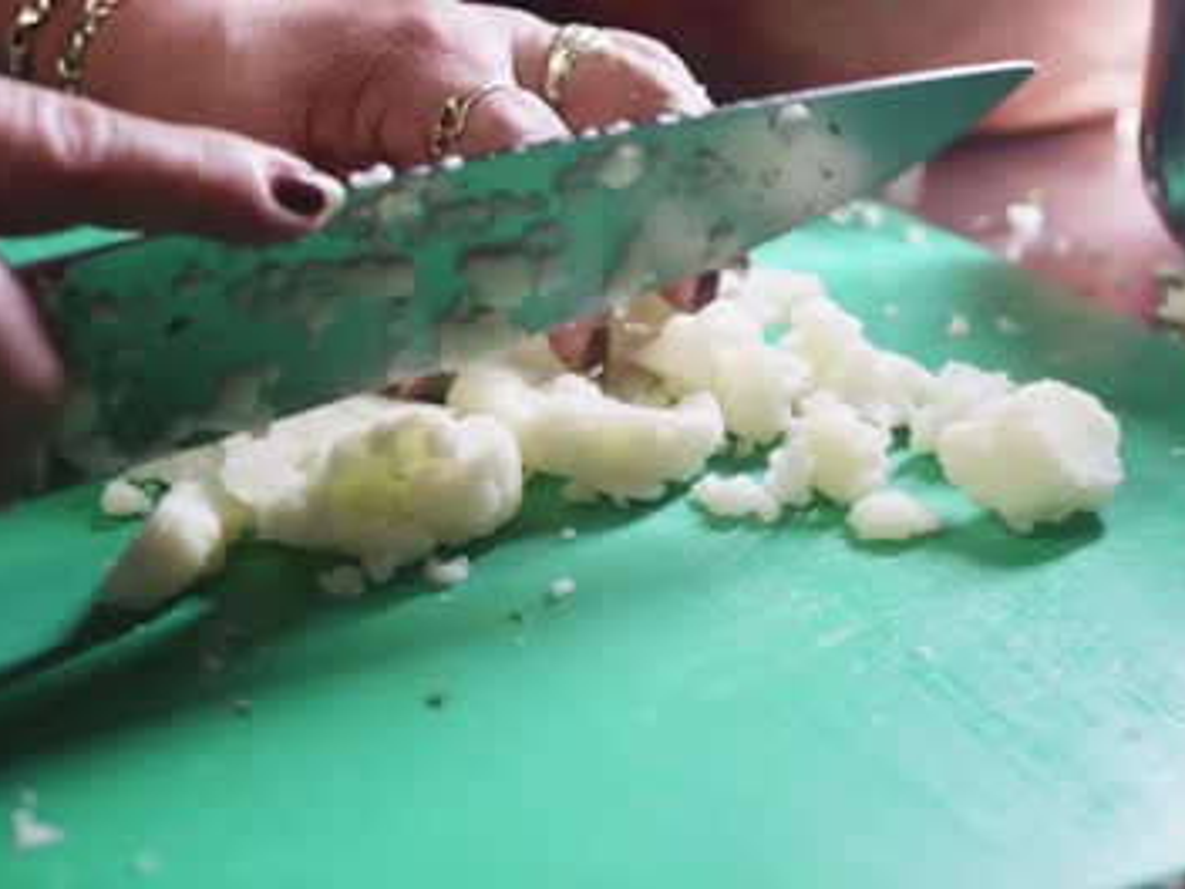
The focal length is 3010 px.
[request] what is distance of the spot at pixel 328,1 to the camera
Give it in inches. Return JSON.
[reply] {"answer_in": 25.4}
[request] Q: distance between the kitchen knife @ 459,257 and the spot at pixel 1183,493 (inches)? Return JSON.
[reply] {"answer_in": 5.9}
[request] What's the z-distance of the kitchen knife from the camera (inches)? Return JSON.
[reply] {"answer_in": 21.4}
[request] Measure the straight-line distance from the spot at pixel 328,1 to the spot at pixel 398,304. Give it in inches. Return JSON.
[reply] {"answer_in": 5.0}
[request] Give the depth of the spot at pixel 971,681 relative to the camera. Give it in inches. Return JSON.
[reply] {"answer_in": 20.5}
[request] How far from the camera would you say the spot at pixel 1183,493 is (inches)? Return JSON.
[reply] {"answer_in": 23.1}
[request] how far away is the spot at pixel 398,304 from the camera in this shot
Give it in inches. Return JSON.
[reply] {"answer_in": 21.3}
